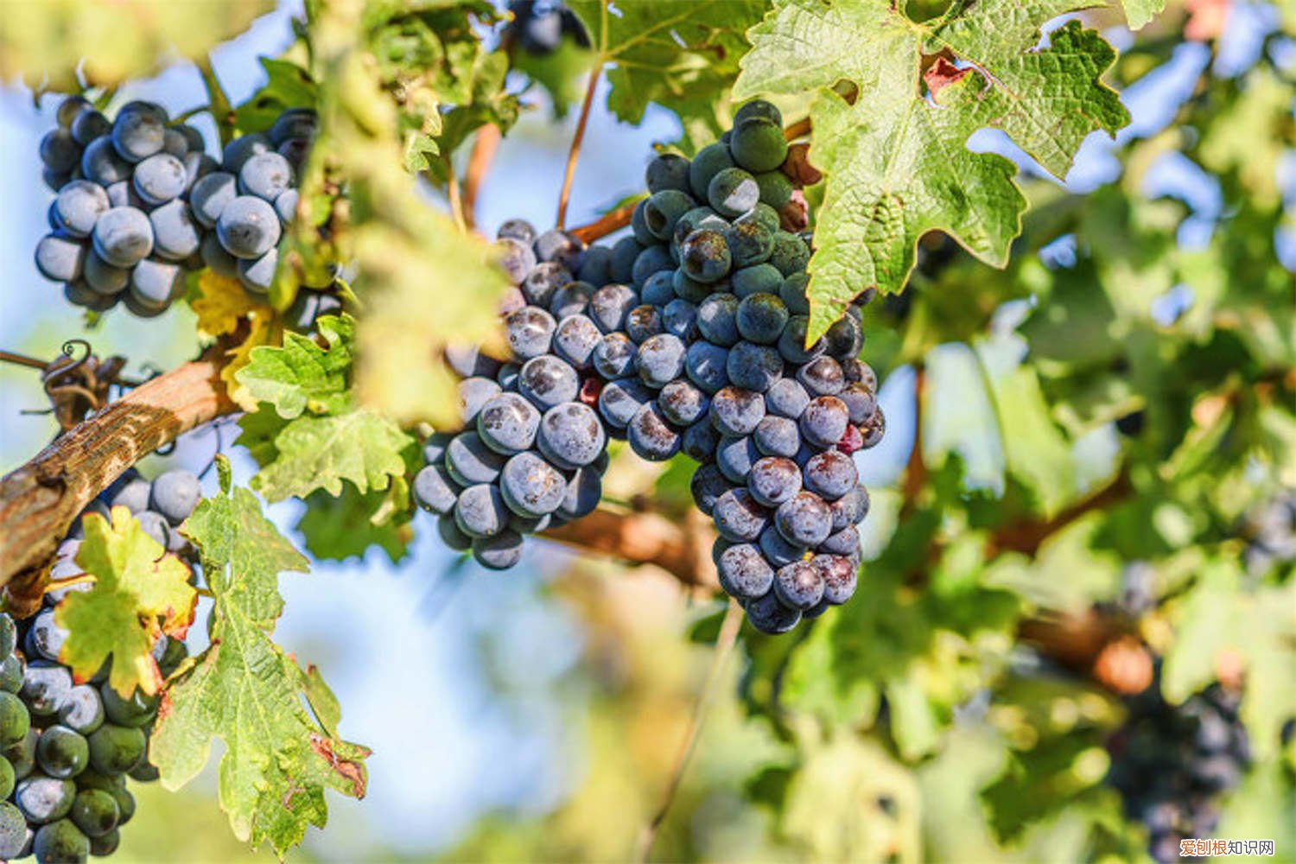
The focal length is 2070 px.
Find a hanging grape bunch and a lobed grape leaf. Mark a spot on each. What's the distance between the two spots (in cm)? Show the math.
Hanging grape bunch: at (679, 381), depth ≈ 50.8 cm
Lobed grape leaf: at (253, 689), depth ≈ 51.4 cm
Gap across the image ≈ 13.1 cm
Depth gap = 51.4 - 50.8 = 0.6 cm
Distance = √(gap across the image² + depth gap²) = √(13.1² + 0.6²) = 13.1 cm
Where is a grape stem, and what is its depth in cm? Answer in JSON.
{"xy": [577, 142], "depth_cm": 59.6}
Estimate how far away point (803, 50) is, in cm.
49.3
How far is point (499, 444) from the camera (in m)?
0.519
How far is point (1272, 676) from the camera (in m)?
0.805
